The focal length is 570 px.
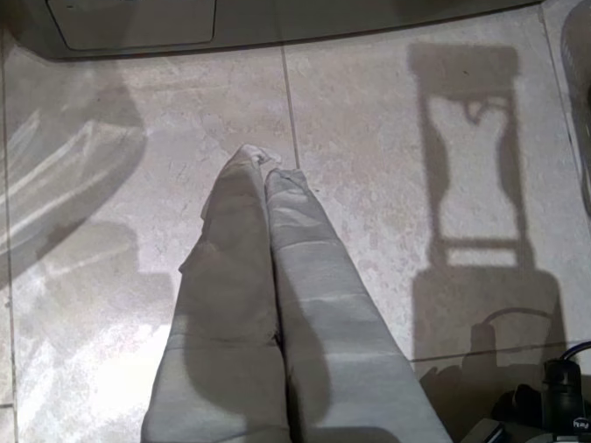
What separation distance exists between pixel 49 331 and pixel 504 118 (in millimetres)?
578

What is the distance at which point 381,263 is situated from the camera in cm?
66.0

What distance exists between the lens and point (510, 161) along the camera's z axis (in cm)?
70.8

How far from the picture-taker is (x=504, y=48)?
0.73m

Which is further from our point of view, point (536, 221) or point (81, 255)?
point (536, 221)

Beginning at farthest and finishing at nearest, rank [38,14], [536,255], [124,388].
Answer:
1. [536,255]
2. [124,388]
3. [38,14]

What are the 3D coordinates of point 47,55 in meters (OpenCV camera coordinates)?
(-0.279, -0.188, 0.607)

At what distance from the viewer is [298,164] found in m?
0.67

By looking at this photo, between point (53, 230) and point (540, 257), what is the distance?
54.9 cm

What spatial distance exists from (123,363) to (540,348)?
457mm

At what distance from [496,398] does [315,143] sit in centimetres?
34.3

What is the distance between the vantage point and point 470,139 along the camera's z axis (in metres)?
0.70

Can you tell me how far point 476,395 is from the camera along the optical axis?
25.68 inches

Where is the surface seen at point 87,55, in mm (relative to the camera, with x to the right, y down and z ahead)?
(-234, -188, 616)

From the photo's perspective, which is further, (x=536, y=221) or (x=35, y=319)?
(x=536, y=221)

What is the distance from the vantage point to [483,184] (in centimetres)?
69.8

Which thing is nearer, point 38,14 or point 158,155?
point 38,14

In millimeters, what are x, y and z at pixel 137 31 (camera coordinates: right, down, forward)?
(-167, -202, 584)

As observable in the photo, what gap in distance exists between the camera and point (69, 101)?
0.63 metres

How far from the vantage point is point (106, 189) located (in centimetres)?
62.0

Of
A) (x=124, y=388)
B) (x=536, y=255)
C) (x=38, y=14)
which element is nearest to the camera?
(x=38, y=14)

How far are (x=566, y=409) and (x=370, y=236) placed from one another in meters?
0.28

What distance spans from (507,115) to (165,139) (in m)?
0.41
